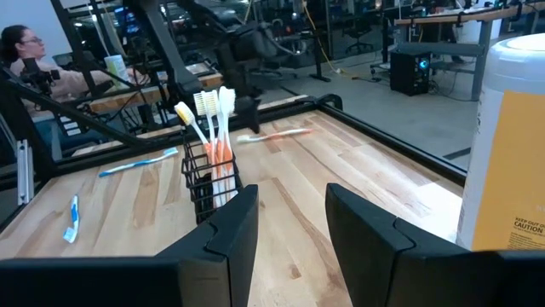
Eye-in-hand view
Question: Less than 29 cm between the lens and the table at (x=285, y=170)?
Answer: No

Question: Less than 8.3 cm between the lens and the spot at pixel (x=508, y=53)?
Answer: No

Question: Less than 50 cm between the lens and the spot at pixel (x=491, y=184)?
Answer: Yes

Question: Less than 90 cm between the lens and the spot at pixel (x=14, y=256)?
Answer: Yes

